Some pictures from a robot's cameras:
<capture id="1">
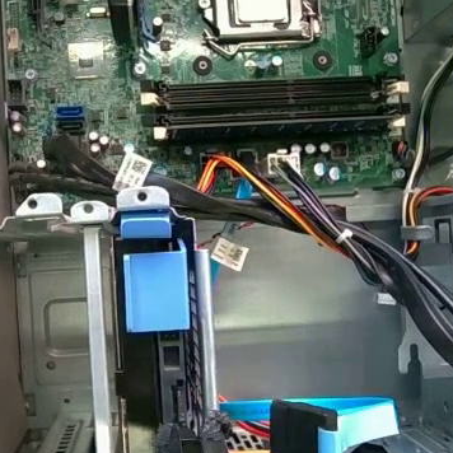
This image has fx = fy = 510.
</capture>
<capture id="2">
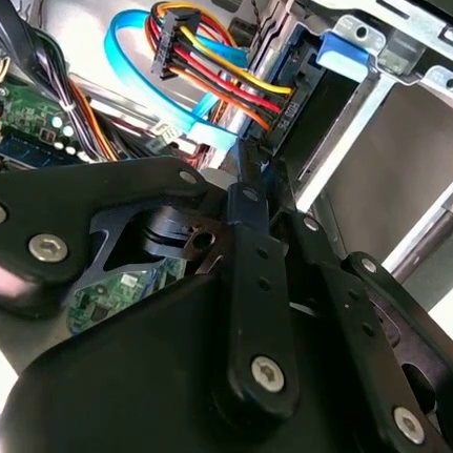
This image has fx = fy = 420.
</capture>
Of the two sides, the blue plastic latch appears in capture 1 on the left.
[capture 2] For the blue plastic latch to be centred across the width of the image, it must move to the left.
